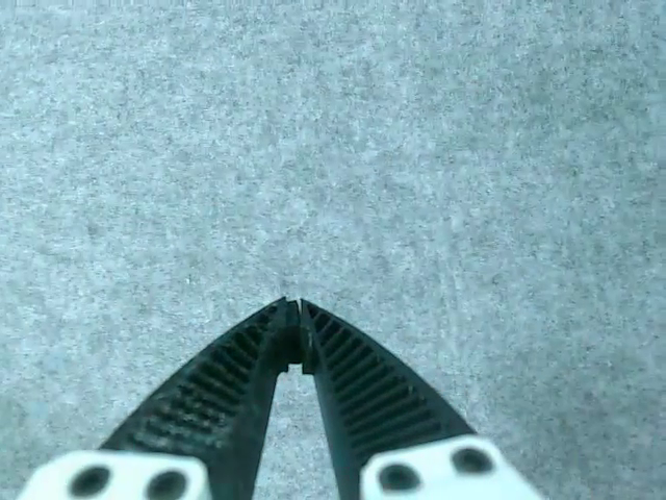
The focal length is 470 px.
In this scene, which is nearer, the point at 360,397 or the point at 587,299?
the point at 360,397

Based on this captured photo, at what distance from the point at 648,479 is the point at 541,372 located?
8.6 cm

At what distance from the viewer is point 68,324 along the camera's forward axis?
305 mm

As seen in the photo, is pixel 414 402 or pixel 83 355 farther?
pixel 83 355

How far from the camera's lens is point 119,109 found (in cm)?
29.3

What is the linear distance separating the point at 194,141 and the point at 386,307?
15.3cm

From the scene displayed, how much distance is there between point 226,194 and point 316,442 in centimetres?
16.0

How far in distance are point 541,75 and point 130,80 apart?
0.240m

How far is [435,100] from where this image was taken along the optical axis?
269 millimetres

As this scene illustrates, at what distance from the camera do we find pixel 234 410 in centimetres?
9.1

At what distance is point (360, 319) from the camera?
0.922 ft

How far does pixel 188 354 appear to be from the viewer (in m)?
0.294

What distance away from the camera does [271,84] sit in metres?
0.279

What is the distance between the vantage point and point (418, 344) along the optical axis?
278mm

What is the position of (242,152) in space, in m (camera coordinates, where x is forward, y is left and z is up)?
(0.284, 0.051, 0.055)

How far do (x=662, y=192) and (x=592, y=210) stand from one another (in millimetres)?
38

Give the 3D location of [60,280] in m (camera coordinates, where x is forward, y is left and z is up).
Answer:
(0.304, 0.170, -0.024)

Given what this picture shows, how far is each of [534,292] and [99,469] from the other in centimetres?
24.7

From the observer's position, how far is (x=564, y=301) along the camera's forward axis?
0.266 m

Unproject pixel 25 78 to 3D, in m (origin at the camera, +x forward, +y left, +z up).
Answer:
(0.300, 0.191, 0.105)

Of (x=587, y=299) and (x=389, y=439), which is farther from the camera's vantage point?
(x=587, y=299)
